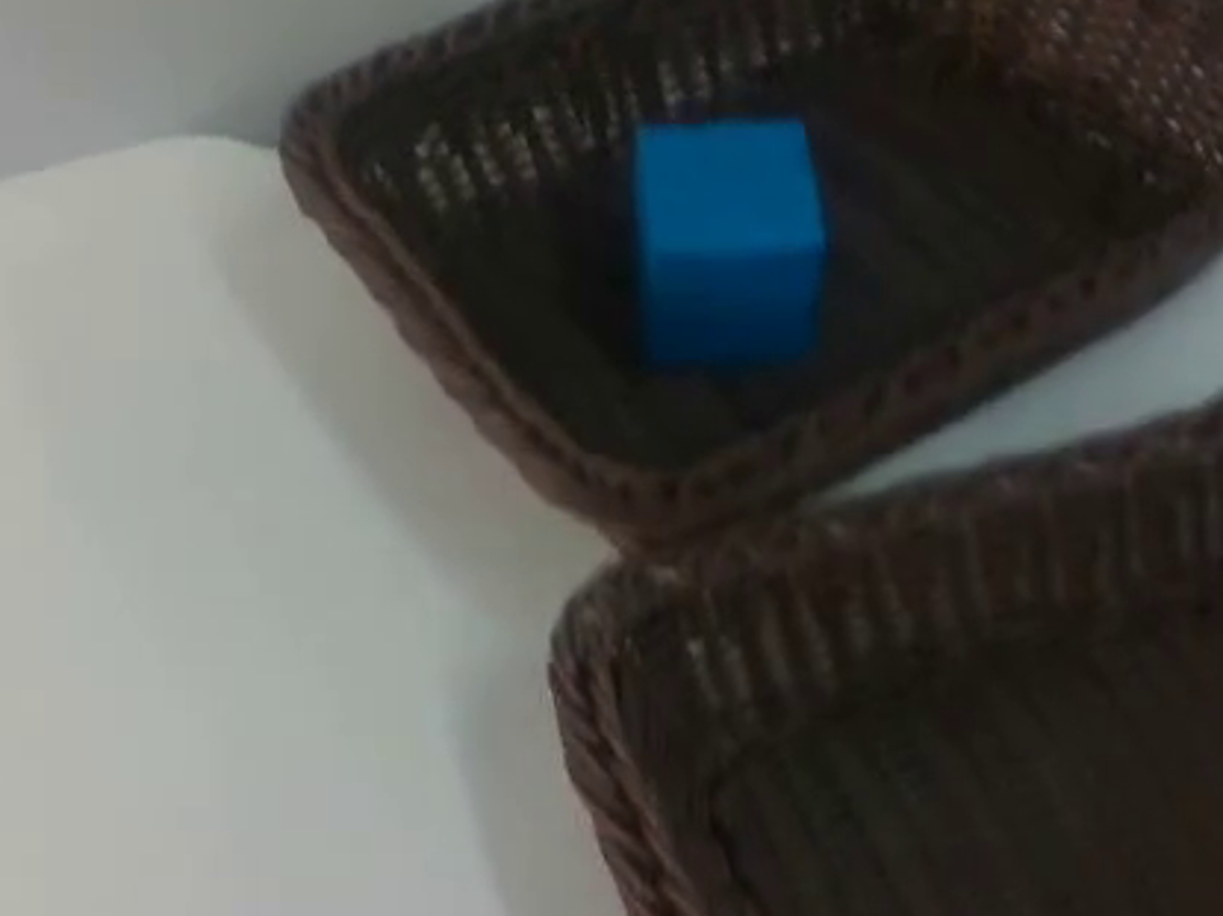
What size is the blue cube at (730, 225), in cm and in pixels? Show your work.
Actual size ≈ 6.9 cm
Edge pixels: (725, 121), (737, 362)
Apparent size = √((737 − 725)² + (362 − 121)²) = 241 px
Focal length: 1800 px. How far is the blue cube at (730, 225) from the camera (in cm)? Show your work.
Depth = focal length × actual size ÷ apparent size = 1800 × 6.9 ÷ 241 = 51.5 cm
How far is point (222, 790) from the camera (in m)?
0.479
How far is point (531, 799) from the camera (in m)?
0.479
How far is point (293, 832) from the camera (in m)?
0.472
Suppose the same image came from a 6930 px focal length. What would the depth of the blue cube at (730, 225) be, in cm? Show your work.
Depth = focal length × actual size ÷ apparent size = 6930 × 6.9 ÷ 241 = 198.4 cm
